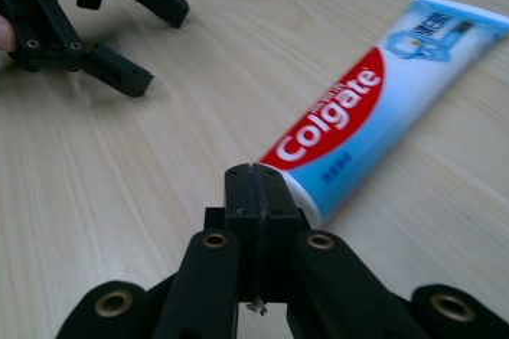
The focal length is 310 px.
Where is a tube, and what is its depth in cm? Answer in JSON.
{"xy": [361, 107], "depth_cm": 14.0}
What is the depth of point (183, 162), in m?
0.183
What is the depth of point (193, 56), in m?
0.237
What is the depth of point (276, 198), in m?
0.082
